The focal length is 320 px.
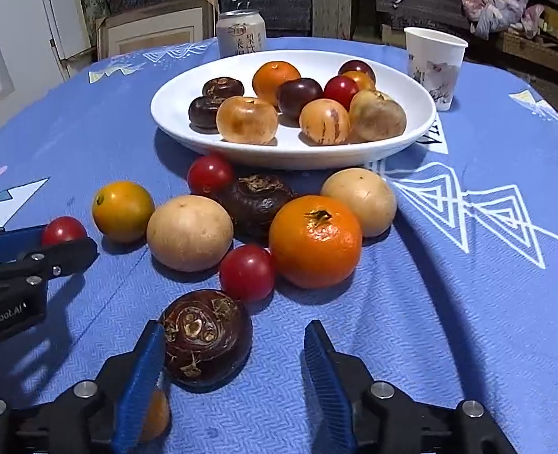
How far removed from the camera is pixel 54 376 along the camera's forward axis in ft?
0.389

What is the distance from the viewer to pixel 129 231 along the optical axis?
16.9 centimetres

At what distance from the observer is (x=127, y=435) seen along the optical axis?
6.0 centimetres

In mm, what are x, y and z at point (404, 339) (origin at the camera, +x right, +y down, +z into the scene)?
(59, 50, 134)

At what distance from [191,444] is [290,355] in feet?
0.186

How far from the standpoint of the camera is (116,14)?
116.9cm

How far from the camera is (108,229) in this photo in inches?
6.48

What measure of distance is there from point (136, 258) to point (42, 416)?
0.416 feet

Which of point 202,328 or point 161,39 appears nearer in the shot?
point 202,328

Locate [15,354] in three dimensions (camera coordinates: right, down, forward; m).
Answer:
(-0.144, 0.070, 0.124)

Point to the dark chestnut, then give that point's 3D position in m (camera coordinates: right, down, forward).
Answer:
(208, 337), at (-0.027, 0.043, 0.118)

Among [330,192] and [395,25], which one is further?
[395,25]

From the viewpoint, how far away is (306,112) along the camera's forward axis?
23.0 cm

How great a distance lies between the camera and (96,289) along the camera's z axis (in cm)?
15.8

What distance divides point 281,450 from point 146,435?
52 millimetres

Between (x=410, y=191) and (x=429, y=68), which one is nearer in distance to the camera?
(x=410, y=191)

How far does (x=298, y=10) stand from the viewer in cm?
111.2

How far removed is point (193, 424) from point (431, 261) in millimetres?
136
